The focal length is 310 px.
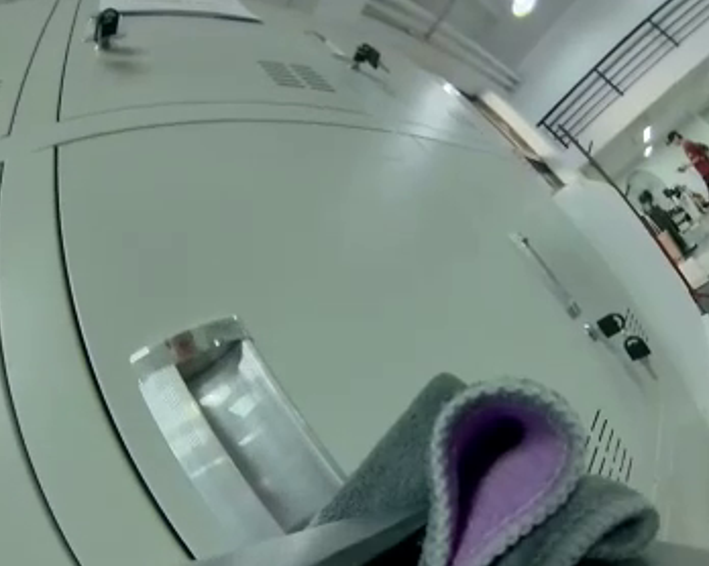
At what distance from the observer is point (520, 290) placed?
22.3cm

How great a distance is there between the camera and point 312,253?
0.162 meters

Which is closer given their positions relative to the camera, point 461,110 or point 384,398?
point 384,398

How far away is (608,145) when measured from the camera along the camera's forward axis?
4.116 meters

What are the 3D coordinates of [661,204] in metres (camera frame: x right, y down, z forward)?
(4.152, -1.442, 3.038)

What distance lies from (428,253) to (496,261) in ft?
0.236

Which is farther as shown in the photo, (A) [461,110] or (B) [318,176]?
(A) [461,110]

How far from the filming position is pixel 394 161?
26.4 centimetres

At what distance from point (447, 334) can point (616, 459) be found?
6.66 inches

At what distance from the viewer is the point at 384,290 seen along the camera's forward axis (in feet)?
0.536

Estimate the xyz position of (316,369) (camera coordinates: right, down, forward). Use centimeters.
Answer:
(-1.6, 3.4, 12.2)

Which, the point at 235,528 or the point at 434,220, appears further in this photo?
the point at 434,220

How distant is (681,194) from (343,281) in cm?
542.4

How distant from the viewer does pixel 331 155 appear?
228mm

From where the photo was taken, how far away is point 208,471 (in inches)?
3.41

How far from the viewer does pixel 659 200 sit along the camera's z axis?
3.062 m

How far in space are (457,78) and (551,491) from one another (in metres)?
5.981
